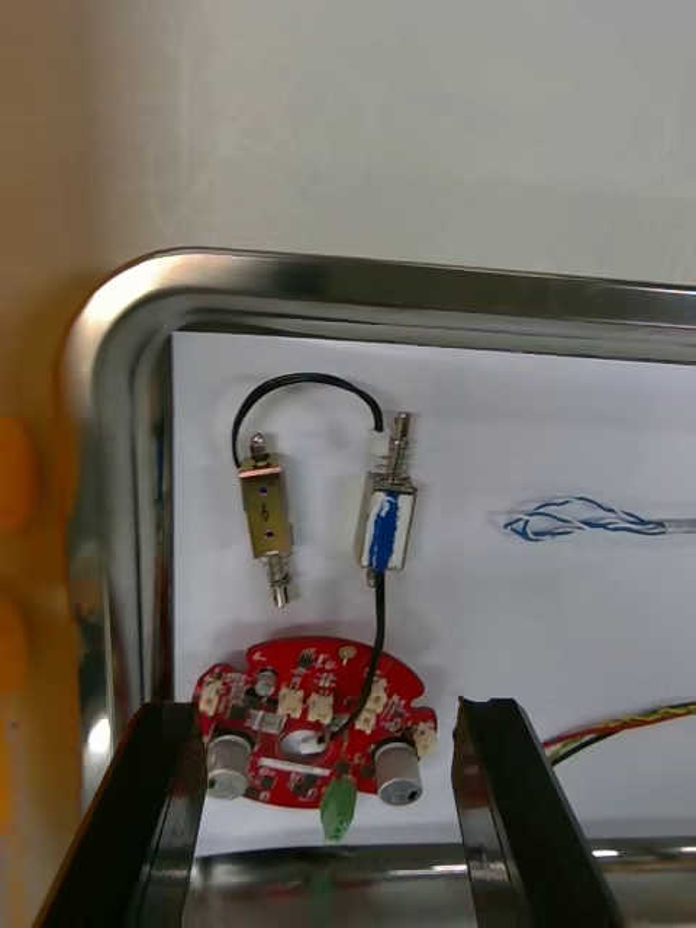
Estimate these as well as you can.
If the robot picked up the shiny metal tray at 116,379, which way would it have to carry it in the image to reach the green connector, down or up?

down

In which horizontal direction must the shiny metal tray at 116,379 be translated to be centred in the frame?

right

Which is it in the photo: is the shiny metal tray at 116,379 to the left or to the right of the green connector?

left

